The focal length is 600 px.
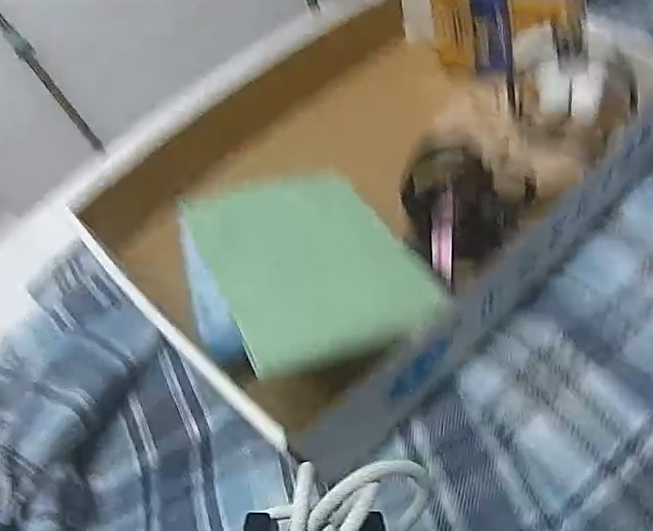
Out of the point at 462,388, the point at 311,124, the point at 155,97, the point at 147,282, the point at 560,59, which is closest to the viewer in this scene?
the point at 462,388

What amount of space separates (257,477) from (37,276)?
0.220 m

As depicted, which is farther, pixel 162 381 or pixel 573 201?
pixel 162 381

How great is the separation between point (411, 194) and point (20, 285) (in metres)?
0.249

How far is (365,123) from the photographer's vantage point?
31.7 cm

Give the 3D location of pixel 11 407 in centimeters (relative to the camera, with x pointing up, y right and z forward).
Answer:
(-6.0, -14.4, 23.8)

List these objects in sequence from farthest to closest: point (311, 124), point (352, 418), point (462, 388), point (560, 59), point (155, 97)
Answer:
point (155, 97)
point (311, 124)
point (560, 59)
point (462, 388)
point (352, 418)

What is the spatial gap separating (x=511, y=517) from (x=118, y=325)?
188 millimetres

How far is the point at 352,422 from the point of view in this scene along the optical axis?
0.175m

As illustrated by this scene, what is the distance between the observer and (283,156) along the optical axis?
316 mm

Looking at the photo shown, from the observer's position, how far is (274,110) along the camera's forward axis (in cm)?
33.0

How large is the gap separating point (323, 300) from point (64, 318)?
15.2 centimetres

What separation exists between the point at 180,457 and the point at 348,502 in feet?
0.383

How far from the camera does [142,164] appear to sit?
292 millimetres

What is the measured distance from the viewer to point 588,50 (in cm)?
23.6

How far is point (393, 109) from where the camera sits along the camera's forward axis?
0.319 m

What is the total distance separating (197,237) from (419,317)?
9.0 cm

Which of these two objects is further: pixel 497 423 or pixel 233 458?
pixel 233 458

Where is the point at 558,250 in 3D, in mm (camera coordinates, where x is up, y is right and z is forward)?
(8, 90, 219)

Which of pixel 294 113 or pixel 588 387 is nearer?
pixel 588 387

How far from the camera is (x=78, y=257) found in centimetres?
32.1

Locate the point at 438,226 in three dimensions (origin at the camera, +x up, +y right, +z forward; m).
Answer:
(0.016, 0.044, 0.234)

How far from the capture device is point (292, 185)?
0.846ft
